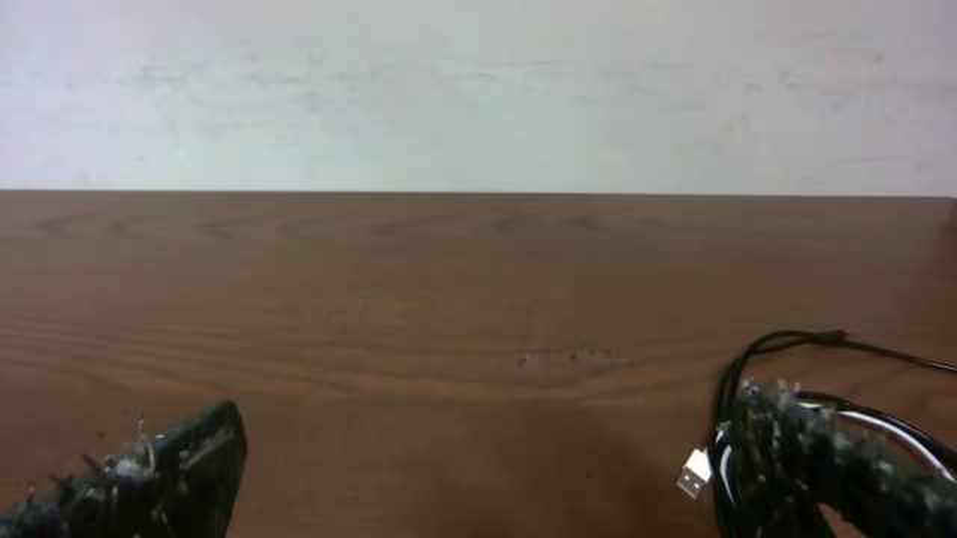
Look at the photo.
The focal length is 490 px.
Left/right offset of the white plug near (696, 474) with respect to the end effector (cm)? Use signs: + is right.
+12.4
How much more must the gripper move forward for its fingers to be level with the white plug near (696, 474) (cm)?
12.7
